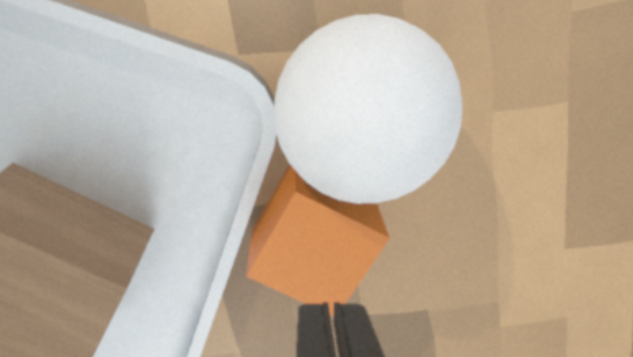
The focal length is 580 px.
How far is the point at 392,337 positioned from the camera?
29.2 cm

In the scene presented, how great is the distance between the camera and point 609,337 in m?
0.30

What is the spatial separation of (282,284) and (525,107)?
0.12 m

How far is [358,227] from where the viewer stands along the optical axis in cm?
22.3

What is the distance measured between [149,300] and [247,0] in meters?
0.14

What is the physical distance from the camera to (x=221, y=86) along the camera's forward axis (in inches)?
9.39

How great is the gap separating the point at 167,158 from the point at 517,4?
0.507 ft

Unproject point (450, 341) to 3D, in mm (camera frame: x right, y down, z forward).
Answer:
(67, 82, 294)

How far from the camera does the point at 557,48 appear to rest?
9.60 inches

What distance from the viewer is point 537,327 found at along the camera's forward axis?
29.4cm

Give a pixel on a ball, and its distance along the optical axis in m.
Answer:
[368, 109], 0.181 m

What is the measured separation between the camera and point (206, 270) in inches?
10.60

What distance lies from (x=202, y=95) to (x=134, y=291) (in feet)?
0.33

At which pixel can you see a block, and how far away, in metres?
(313,243), 0.224 metres

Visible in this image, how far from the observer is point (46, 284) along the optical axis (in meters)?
0.21

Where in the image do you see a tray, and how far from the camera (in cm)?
(87, 140), 24.3 cm

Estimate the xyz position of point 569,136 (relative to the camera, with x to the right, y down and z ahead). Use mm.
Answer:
(108, -18, 258)
